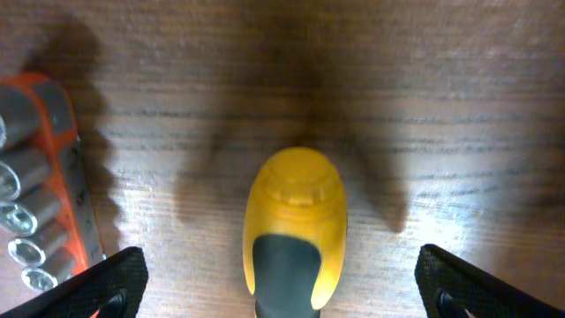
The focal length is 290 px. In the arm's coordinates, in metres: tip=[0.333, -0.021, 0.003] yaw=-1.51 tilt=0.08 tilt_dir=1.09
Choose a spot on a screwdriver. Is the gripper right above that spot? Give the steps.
Screwdriver: pixel (295, 225)
Spot straight below the gripper: (280, 261)
Error right in the image: about 0.006 m
Error up in the image: about 0.028 m
Image right, in the arm's axes = (cos(yaw), sin(yaw)) = (cos(-1.51), sin(-1.51)) = (0.061, -0.998)
Image up, in the arm's axes = (-sin(yaw), cos(yaw)) = (0.998, 0.061)
Move = error right * image right + error up * image up = 0.006 * (0.061, -0.998) + 0.028 * (0.998, 0.061) = (0.028, -0.004) m
Target = tip + move = (0.333, -0.021) + (0.028, -0.004) = (0.361, -0.025) m
Distance to move = sqrt(0.028^2 + (-0.004)^2) = 0.028 m
Lined up (within 0.02 m)? 0.028 >= 0.02, so no
